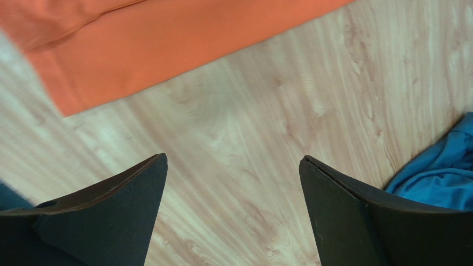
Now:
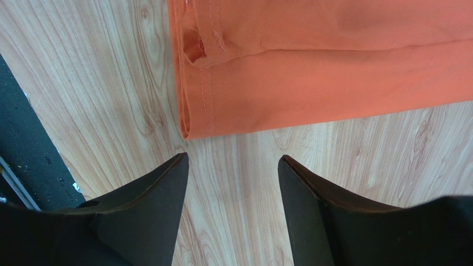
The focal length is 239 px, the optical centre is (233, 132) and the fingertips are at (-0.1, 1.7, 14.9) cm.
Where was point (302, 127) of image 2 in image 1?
[191, 74]
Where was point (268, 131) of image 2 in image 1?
[154, 88]
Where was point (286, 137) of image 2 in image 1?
[180, 89]
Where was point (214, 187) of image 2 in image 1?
[135, 156]
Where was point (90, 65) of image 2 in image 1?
out of view
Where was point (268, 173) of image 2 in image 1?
[182, 129]
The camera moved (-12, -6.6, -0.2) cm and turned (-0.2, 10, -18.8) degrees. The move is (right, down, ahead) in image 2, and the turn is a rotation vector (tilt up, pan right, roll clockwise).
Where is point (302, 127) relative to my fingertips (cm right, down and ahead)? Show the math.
In image 1: (191, 74)
Lens distortion: small
With the camera's turn undone = (191, 74) rotated by (0.2, -10, 18.8) degrees = (169, 53)
Parallax in x = 169 − 302 = -133 px
Pixels from centre = 169 − 233 = -64 px
Depth = (focal length × move right − pixels from centre × move ahead) ÷ parallax = (239 × (-12) − (-64) × (-0.2)) ÷ (-133) = (-2868 − 12.8) ÷ (-133) = -2880.8 ÷ (-133) = 21.7 cm
Right of the camera = (x − centre x) × depth ÷ focal length = (302 − 233) × 21.7 ÷ 239 = 6.3 cm
Down from the camera = (y − centre y) × depth ÷ focal length = (127 − 132) × 21.7 ÷ 239 = -0.5 cm
Offset = (right, down, depth) − fingertips = (6.3, -0.5, 21.7) − (-0.1, 1.7, 14.9) = (6.4, -2.2, 6.8) cm
Would the fingertips close on that exact spot? no
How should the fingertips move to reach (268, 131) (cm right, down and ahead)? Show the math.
In image 1: (154, 88)
Lens distortion: small
With the camera's turn undone = (154, 88) rotated by (0.2, -10, 18.8) degrees = (126, 52)
Parallax in x = 126 − 268 = -142 px
Pixels from centre = 126 − 233 = -107 px
Depth = (focal length × move right − pixels from centre × move ahead) ÷ parallax = (239 × (-12) − (-107) × (-0.2)) ÷ (-142) = (-2868 − 21.4) ÷ (-142) = -2889.4 ÷ (-142) = 20.3 cm
Right of the camera = (x − centre x) × depth ÷ focal length = (268 − 233) × 20.3 ÷ 239 = 3.0 cm
Down from the camera = (y − centre y) × depth ÷ focal length = (131 − 132) × 20.3 ÷ 239 = -0.1 cm
Offset = (right, down, depth) − fingertips = (3.0, -0.1, 20.3) − (-0.1, 1.7, 14.9) = (3.1, -1.8, 5.4) cm
Would the fingertips close on that exact spot? no
